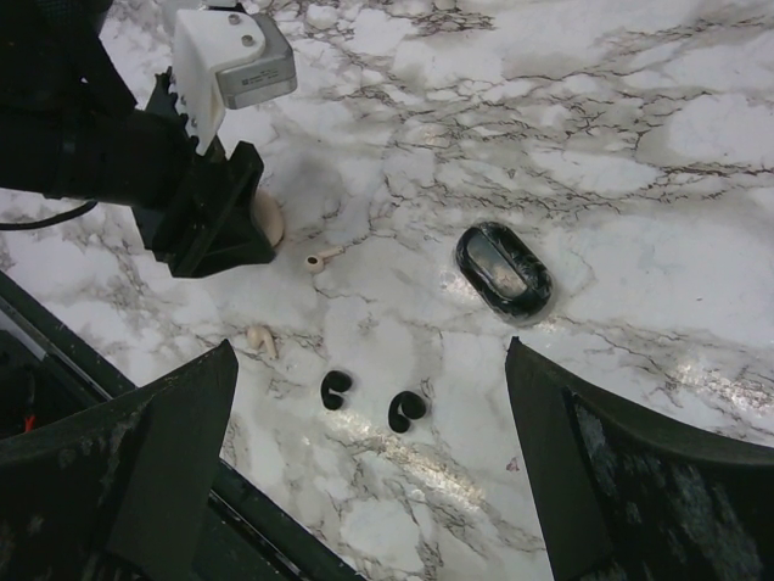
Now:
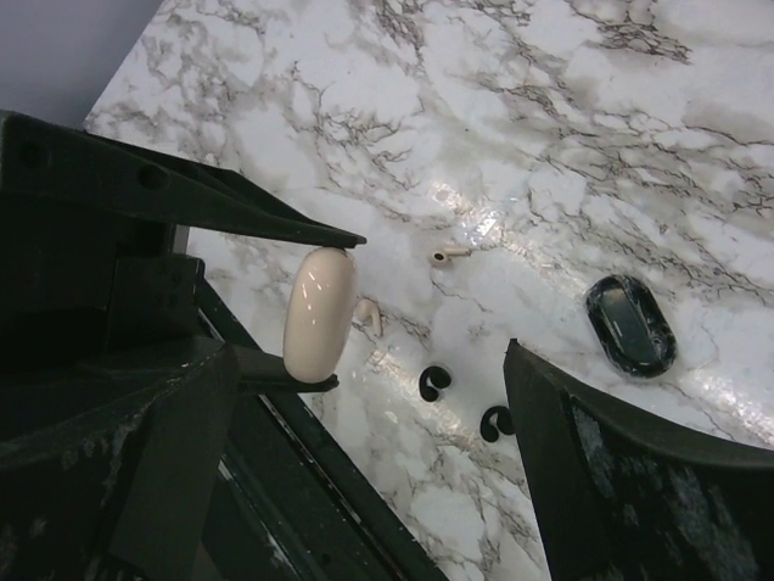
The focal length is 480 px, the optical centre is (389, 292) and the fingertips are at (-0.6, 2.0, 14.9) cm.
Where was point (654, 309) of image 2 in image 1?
[518, 245]
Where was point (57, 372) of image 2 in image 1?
out of view
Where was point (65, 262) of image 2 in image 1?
out of view
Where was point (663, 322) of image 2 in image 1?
[530, 254]
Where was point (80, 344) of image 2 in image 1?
out of view
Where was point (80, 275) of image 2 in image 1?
out of view
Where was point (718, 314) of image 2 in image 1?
[582, 235]
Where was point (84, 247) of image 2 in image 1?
out of view
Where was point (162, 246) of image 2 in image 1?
out of view
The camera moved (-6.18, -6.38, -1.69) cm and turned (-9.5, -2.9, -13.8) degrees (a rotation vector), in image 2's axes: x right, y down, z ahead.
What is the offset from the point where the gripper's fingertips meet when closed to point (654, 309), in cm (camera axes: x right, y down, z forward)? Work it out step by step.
Same point in image 1: (518, 245)
Lens distortion: small
Corrected for the turn = (518, 245) rotated by (9.5, 2.9, 13.8) degrees = (566, 199)
Shift in y = 199 - 309 = -110 px
Pixels from centre = 199 - 292 = -93 px
Depth = (focal length · move down - pixels from centre · move ahead) / shift = (480 · (-6.38) - (-93) · (-1.69)) / (-110) = (-3062.4 - 157.17) / (-110) = -3219.57 / (-110) = 29.3 cm
Right of the camera ≈ 16.4 cm
Down from the camera ≈ 1.1 cm
From the fingertips = (right, down, depth) - fingertips = (16.4, 1.1, 29.3) - (-0.6, 2.0, 14.9) = (17.0, -0.9, 14.4) cm
Would closing now pinch that exact spot? no
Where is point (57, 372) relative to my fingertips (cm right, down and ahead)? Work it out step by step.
Same point in image 1: out of view, so can't triangulate
Depth ≈ 15.7 cm
Right of the camera = (x - centre x) · depth / focal length = (57 - 389) · 15.7 / 480 = -10.9 cm
Down from the camera = (y - centre y) · depth / focal length = (372 - 292) · 15.7 / 480 = 2.6 cm
From the fingertips = (right, down, depth) - fingertips = (-10.9, 2.6, 15.7) - (-0.6, 2.0, 14.9) = (-10.3, 0.6, 0.8) cm
Would closing now pinch that exact spot? no
